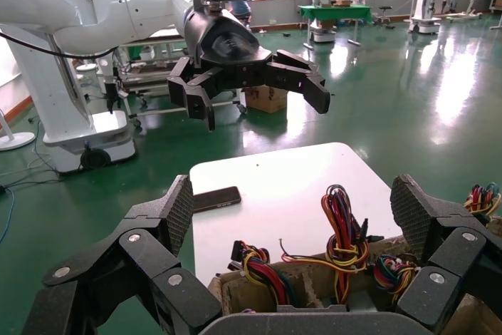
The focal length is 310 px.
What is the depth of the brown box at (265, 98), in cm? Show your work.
Actual size ≈ 44.9 cm
Endpoints: (244, 94), (286, 103)
Apparent size = √((286 − 244)² + (103 − 94)²) = 43 px
Distance = focal length × actual size / apparent size = 310 × 44.9 / 43 = 323.7 cm
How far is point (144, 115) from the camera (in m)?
3.222
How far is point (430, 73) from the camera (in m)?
4.241
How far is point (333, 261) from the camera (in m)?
0.349
